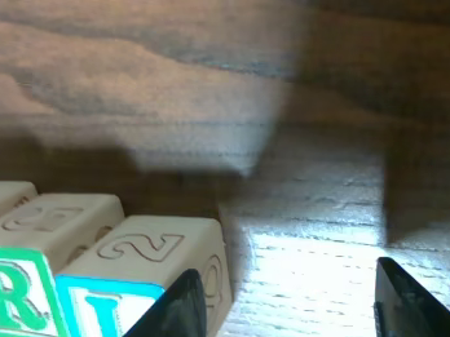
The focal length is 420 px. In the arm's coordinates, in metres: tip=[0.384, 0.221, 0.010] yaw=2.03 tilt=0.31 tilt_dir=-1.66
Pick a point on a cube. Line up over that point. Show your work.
Cube: at (9, 257)
Going straight down, the gripper lands at: (295, 258)
Offset right in the image ≈ -0.061 m
Offset up in the image ≈ 0.008 m
Image right, in the arm's axes = (cos(yaw), sin(yaw)) = (cos(2.03), sin(2.03)) = (-0.443, 0.896)
Image up, in the arm's axes = (-sin(yaw), cos(yaw)) = (-0.896, -0.443)
Move = offset right * image right + offset up * image up = -0.061 * (-0.443, 0.896) + 0.008 * (-0.896, -0.443) = (0.020, -0.058) m
Target = tip + move = (0.384, 0.221) + (0.020, -0.058) = (0.404, 0.163) m
Distance to move = sqrt(0.020^2 + (-0.058)^2) = 0.061 m
Lined up to begin with (within 0.02 m)? 0.061 >= 0.02, so no
